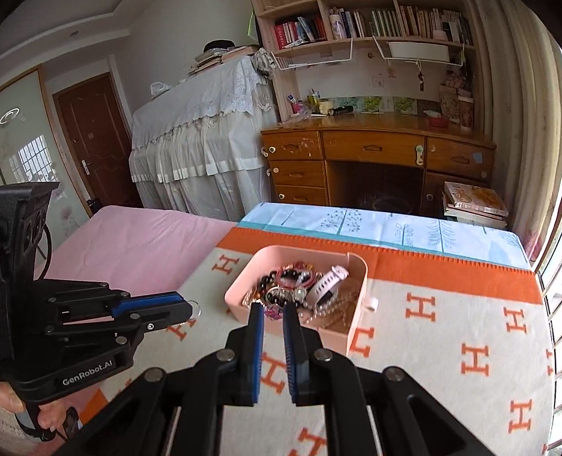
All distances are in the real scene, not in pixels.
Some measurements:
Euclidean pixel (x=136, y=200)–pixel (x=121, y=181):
0.38 m
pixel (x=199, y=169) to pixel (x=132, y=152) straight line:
1.08 m
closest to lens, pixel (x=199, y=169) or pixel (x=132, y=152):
pixel (x=199, y=169)
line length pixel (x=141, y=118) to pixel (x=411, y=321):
2.44 m
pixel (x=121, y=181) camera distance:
2.66 m
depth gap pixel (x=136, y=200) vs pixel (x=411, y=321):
2.64 m
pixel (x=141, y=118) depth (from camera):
1.78 m
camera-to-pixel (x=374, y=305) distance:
0.26 m
